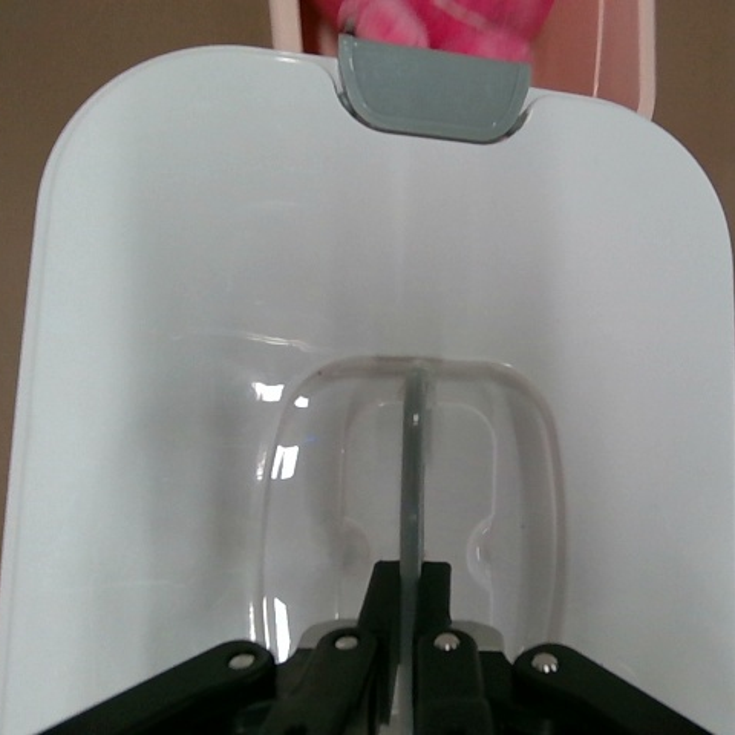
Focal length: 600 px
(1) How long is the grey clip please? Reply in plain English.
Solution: End to end, the grey clip spans about 5.6 cm.
